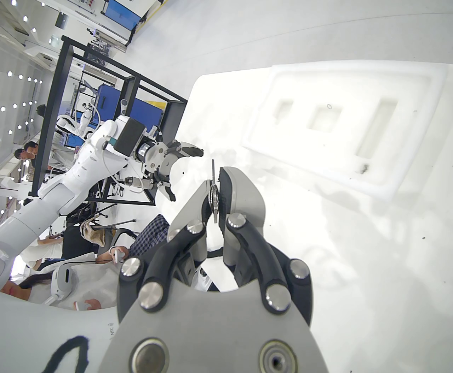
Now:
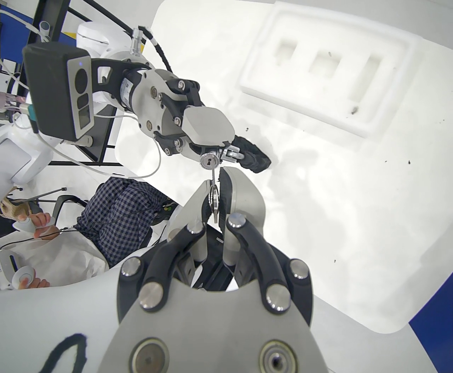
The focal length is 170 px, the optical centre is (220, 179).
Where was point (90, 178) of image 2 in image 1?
[152, 214]
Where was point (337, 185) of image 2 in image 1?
[353, 264]
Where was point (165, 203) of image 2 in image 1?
hidden
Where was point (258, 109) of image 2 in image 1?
[263, 166]
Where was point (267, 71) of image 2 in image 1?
[266, 130]
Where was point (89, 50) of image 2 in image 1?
[104, 136]
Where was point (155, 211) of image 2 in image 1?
hidden
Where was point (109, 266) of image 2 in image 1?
hidden
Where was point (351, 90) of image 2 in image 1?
[358, 145]
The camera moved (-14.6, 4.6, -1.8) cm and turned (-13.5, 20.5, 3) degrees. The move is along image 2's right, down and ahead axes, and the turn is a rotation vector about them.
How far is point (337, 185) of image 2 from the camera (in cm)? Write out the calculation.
In image 1: (353, 264)
Lens distortion: too large to triangulate
Depth by eye ≈ 36.6 cm
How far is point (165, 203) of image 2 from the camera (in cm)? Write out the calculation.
In image 1: hidden, so can't triangulate
Depth by eye ≈ 105.6 cm
